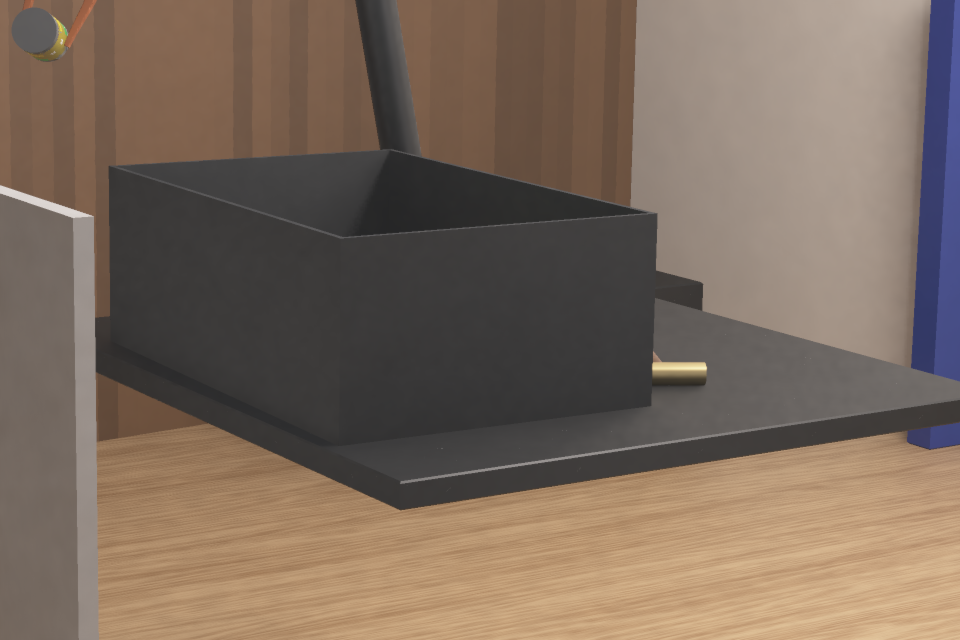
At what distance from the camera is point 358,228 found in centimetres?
323.2

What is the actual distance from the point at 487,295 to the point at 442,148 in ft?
11.653

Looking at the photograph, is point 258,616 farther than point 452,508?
No

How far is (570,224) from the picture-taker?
2685 mm

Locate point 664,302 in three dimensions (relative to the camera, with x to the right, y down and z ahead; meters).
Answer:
(0.254, -0.024, 3.400)

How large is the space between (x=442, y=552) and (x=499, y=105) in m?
1.739

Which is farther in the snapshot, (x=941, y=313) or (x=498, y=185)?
(x=941, y=313)

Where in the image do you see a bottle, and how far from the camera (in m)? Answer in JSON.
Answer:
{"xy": [39, 34], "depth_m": 3.054}

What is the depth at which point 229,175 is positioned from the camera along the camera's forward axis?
3.120 m

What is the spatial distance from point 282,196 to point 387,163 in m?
0.158

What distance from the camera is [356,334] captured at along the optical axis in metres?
2.568

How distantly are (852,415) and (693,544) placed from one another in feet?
7.214

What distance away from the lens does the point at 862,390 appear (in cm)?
288.6

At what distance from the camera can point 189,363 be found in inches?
113.54

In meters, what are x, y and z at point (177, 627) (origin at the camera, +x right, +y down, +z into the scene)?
(-0.536, 0.544, 4.370)

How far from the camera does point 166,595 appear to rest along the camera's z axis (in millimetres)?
4550

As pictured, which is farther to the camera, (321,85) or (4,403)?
(321,85)

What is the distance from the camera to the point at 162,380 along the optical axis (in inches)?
113.32
